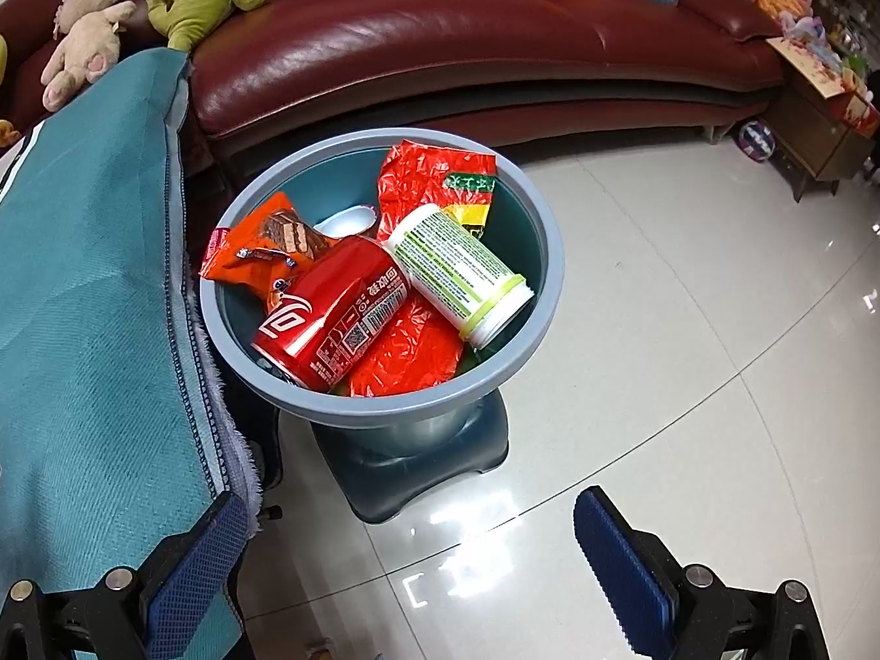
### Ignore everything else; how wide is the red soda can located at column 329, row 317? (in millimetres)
about 61 millimetres

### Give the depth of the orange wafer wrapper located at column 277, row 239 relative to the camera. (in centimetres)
about 23.6 centimetres

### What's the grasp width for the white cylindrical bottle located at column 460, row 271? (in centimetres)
about 4.8 centimetres

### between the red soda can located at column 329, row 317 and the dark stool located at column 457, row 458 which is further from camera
the dark stool

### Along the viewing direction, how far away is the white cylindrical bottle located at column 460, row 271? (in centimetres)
about 23.0 centimetres

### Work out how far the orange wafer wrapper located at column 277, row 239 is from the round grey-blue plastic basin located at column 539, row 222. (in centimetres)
about 17.0 centimetres

